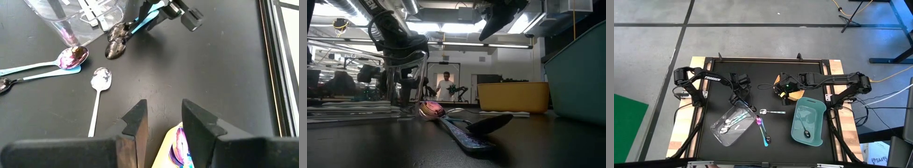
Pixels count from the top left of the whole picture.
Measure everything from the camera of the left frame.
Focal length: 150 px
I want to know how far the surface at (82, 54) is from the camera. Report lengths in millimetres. 293 mm
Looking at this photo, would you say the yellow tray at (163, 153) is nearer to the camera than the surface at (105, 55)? yep
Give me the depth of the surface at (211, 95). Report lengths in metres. 0.346 m
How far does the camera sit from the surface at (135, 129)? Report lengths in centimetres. 6.5 cm
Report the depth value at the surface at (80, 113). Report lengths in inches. 11.2 in
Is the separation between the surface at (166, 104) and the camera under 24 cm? nope
